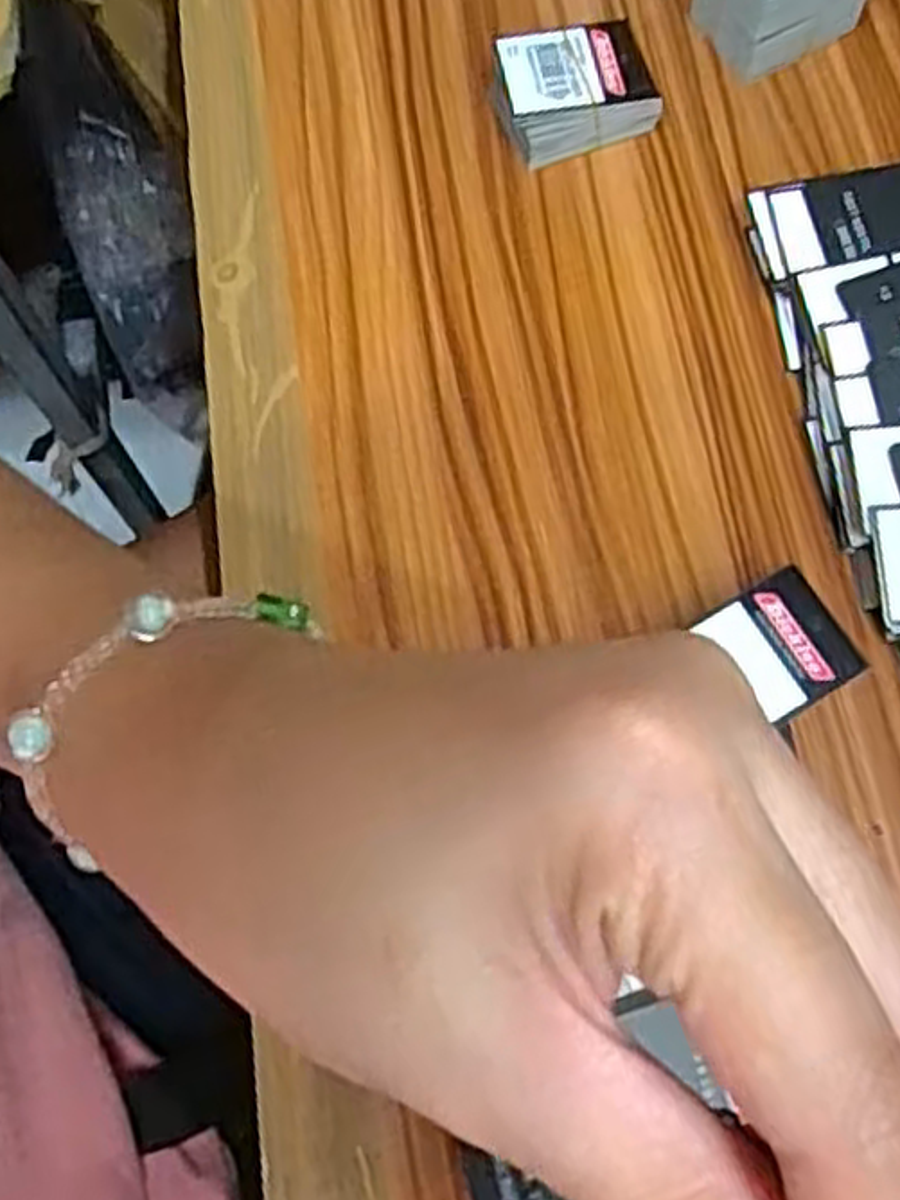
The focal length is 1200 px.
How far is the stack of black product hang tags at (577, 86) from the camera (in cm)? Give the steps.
Edge pixels: (497, 112), (645, 63)
Real size: about 5.7 cm
Size in pixels = sqrt((645 - 497)^2 + (112 - 63)^2) = 156 px
Depth = focal length * real size / size in pixels = 1200 * 5.7 / 156 = 43.8 cm
